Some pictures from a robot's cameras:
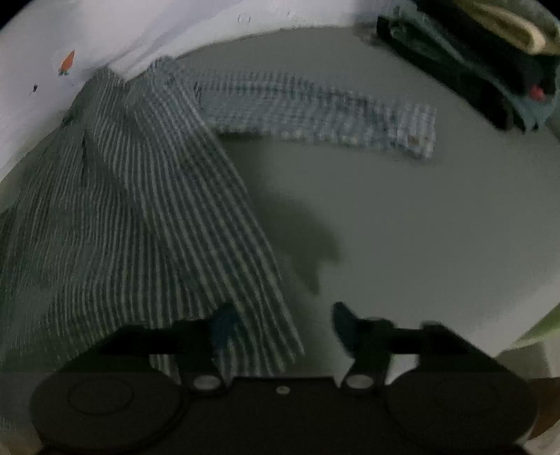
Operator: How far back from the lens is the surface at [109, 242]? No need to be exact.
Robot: 23 centimeters
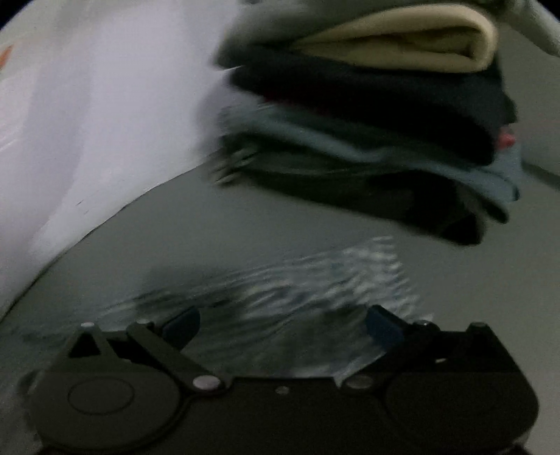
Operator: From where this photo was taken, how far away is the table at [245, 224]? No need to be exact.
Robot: 26 centimeters
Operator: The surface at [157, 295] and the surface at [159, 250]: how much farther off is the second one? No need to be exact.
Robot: 5 centimeters
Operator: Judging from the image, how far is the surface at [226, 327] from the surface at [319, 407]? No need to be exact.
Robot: 14 centimeters
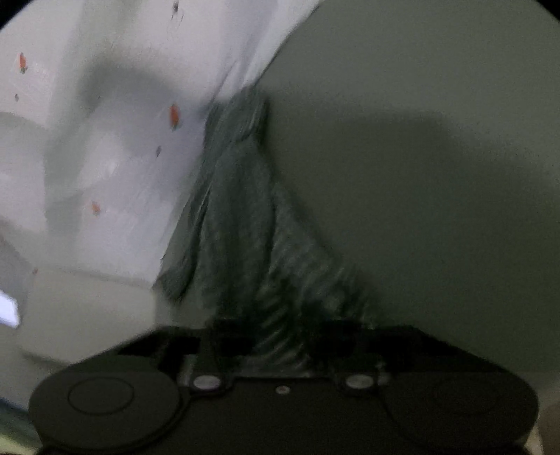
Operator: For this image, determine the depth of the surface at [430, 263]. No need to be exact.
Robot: 15 centimeters
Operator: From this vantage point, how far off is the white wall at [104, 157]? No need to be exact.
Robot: 58 centimeters
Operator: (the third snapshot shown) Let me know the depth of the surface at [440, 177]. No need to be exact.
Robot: 15 centimeters
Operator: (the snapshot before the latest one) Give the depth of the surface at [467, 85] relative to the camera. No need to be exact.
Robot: 11 centimeters
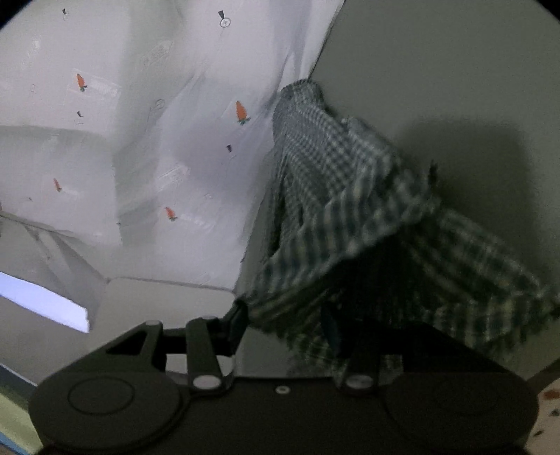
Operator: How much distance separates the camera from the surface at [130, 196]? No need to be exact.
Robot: 82 centimeters
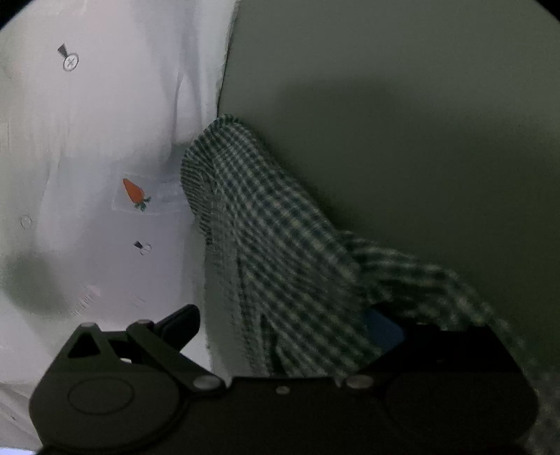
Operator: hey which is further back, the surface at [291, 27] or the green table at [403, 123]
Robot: The surface at [291, 27]
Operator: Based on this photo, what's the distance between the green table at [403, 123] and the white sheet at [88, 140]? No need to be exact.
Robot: 41 centimeters
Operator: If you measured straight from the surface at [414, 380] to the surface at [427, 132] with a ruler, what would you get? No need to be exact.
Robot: 11 centimeters
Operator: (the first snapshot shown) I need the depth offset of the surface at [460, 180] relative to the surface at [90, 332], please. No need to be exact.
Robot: 4 centimeters
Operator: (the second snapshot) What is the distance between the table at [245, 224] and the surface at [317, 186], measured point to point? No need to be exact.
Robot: 8 centimeters
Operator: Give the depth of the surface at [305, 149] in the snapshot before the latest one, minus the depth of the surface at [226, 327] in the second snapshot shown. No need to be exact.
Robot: 17 centimeters
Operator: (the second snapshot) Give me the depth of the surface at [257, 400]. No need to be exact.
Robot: 5 centimeters
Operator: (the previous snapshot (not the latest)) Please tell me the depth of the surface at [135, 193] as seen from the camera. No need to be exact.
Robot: 81 centimeters
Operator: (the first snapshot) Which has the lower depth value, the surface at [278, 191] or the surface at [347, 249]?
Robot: The surface at [347, 249]
